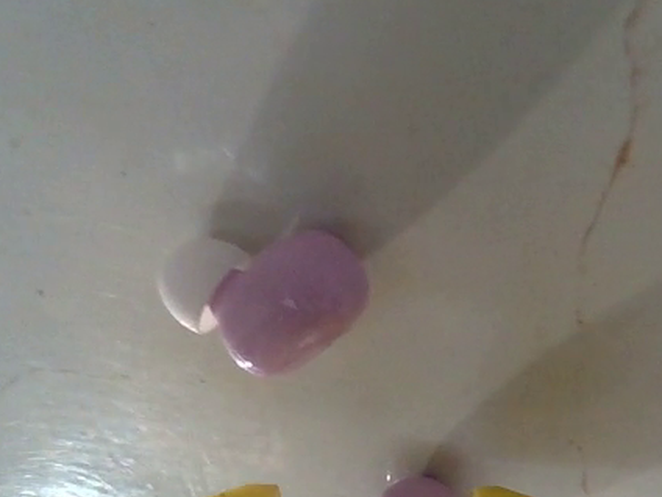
**Question:** Depth comparison between the point at [50, 379] and the point at [122, 249]: which is farther?
**Answer:** point at [50, 379]

**Question:** What's the distance to the point at [64, 121] from the camera position? I need it in millimetres. Digits only.
**Answer:** 80

**Question:** Which is the more distant of the point at [452, 391] and the point at [531, 155]?
**Answer:** point at [452, 391]

**Question:** Based on this photo, what's the distance between the point at [452, 391] and the point at [122, 249]? I need it in millimetres. Digits only.
**Answer:** 53

**Question:** Range to the point at [347, 33]? I need it in millimetres. Digits only.
**Answer:** 65

**Question:** What is the distance between the camera and the point at [466, 343]? I need it in millimetres. Digits only.
**Answer:** 84

**Question:** Please estimate how far the point at [64, 121] lies from the point at [466, 343]. I need it in millimetres. Digits only.
**Answer:** 60

